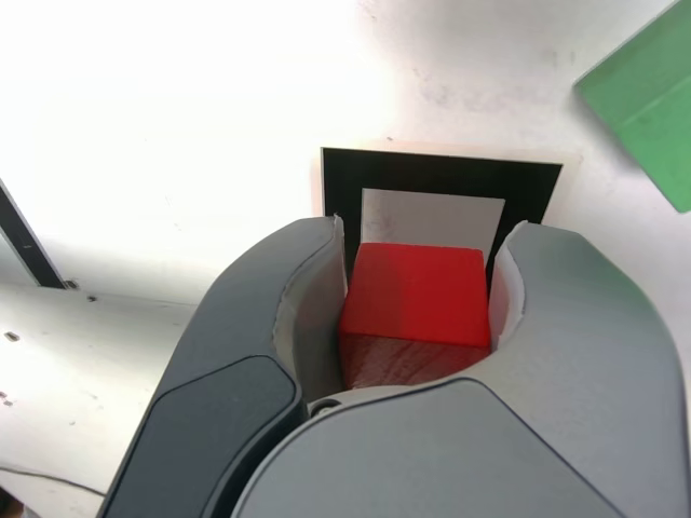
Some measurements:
distance camera to the point at <421, 185> - 18.1 centimetres
distance camera to the point at <407, 148> - 17.1 centimetres
distance camera to the point at <141, 337> - 29.0 centimetres
distance camera to the point at <437, 166> - 17.4 centimetres
